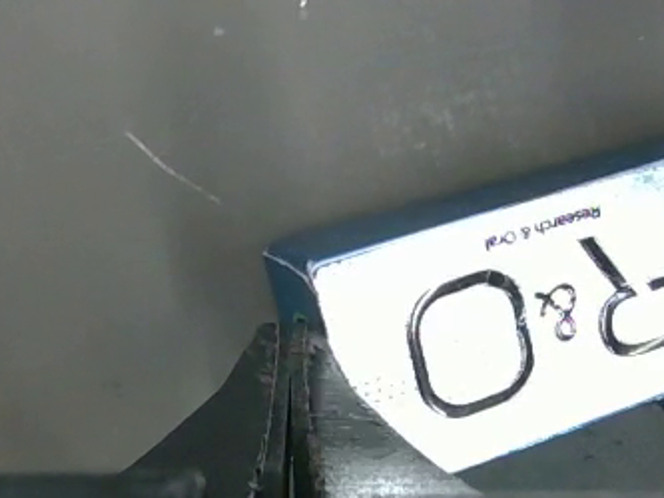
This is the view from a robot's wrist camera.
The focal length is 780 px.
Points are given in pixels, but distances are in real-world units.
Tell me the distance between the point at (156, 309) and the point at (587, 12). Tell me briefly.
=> Roughly 13.0 cm.
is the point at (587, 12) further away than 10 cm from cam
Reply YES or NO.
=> YES.
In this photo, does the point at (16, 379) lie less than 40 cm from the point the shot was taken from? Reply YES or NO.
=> YES.
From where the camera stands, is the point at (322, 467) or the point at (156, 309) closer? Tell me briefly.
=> The point at (322, 467) is the nearer one.
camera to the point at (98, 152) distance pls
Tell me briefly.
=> I'd estimate 17.4 cm.
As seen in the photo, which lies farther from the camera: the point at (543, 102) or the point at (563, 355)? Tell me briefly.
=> My answer is the point at (543, 102).
